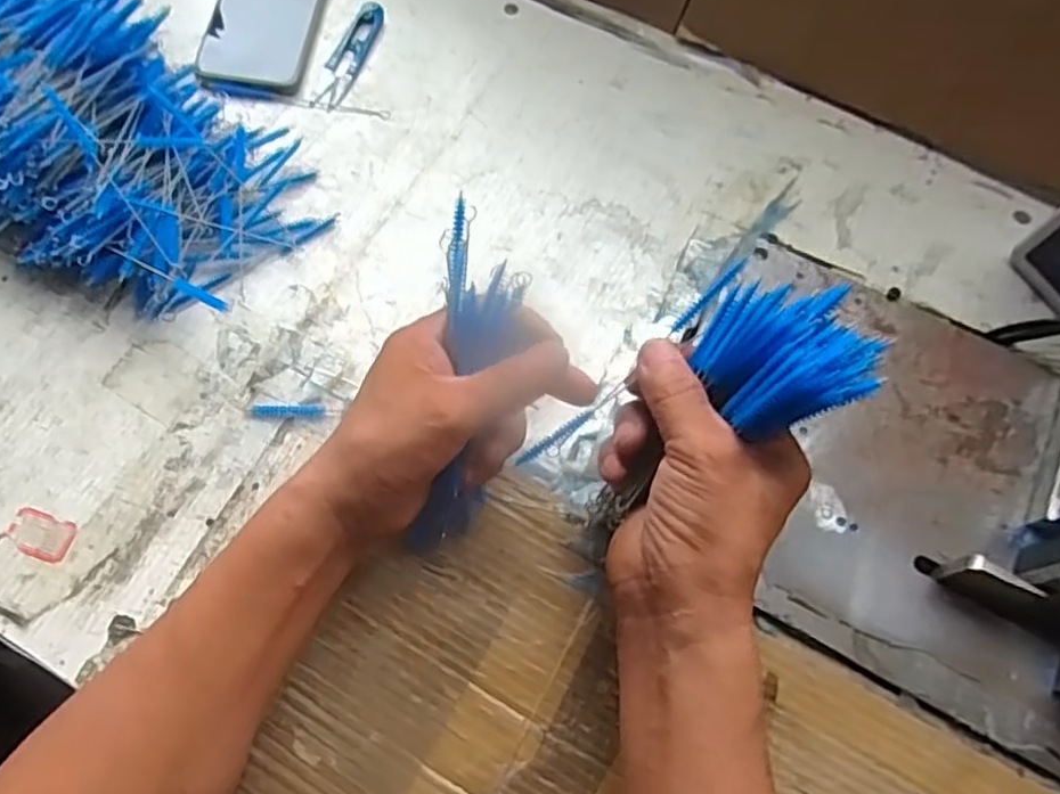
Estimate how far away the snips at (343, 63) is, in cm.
54.6
